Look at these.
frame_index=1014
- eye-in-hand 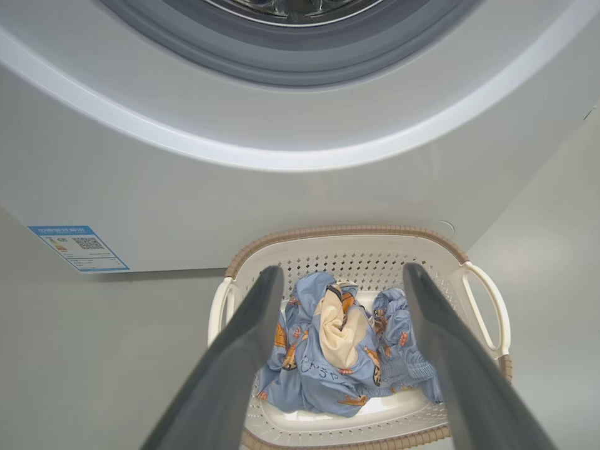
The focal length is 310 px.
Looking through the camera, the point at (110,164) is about 25.0 centimetres away.
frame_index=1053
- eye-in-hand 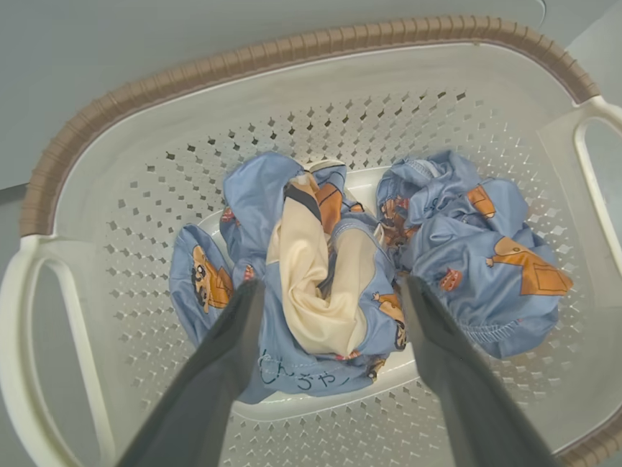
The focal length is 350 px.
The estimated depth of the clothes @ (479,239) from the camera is 19.9 centimetres.
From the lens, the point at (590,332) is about 20.1 centimetres away.
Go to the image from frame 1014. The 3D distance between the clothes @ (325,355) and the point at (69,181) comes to 26.5 centimetres.
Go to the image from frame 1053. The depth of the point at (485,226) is 21.6 centimetres.
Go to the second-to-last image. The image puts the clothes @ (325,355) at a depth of 29.2 centimetres.
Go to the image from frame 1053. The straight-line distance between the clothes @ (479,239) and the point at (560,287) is 4.8 centimetres.
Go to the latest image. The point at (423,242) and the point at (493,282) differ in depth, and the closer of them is the point at (493,282).
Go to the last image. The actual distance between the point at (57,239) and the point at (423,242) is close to 19.7 centimetres.
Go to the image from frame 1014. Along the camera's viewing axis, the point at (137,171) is 25.7 centimetres out.
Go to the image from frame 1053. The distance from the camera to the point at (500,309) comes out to 19.1 centimetres.
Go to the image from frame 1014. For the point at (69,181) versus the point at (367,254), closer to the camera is the point at (69,181).
